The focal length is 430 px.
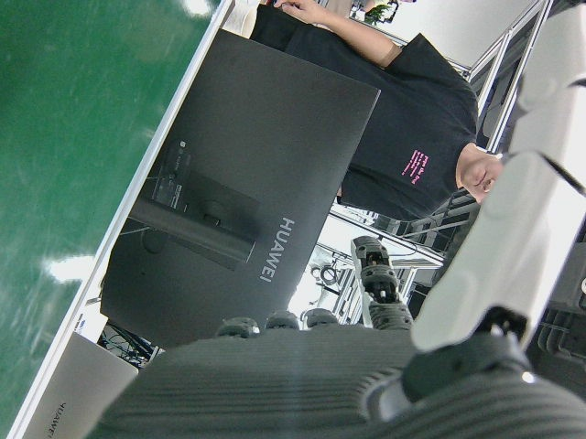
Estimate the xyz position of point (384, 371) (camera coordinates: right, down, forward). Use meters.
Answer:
(0.017, 0.028, 0.081)

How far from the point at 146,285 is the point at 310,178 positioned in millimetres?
339

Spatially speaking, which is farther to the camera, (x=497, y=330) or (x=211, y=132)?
(x=211, y=132)

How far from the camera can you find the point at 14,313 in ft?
0.687

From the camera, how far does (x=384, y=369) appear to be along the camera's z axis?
0.082 meters

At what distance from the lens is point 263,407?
7.6 centimetres

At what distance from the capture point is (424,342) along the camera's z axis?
77 millimetres

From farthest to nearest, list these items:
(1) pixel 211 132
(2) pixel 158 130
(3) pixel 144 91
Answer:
(1) pixel 211 132, (2) pixel 158 130, (3) pixel 144 91

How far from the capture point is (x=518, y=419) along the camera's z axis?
0.060 metres

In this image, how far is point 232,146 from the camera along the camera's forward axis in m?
0.650

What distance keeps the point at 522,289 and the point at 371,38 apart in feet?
4.383

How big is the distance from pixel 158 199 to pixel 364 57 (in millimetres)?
885

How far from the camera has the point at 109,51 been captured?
19.8 centimetres

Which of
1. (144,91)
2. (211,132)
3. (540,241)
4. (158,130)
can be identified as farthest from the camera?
(211,132)

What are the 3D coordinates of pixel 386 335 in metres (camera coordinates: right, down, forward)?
(0.021, 0.026, 0.097)

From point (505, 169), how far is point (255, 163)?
58.3 centimetres

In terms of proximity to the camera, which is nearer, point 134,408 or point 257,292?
point 134,408

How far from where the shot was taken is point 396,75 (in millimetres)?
1288

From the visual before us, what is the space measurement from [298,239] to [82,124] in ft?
1.554

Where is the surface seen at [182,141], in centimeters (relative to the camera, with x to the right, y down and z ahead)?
(-17.3, -12.7, 66.0)

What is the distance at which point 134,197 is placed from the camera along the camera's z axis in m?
0.289

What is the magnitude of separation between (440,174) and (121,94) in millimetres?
1200

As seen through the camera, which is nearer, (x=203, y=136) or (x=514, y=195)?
(x=514, y=195)
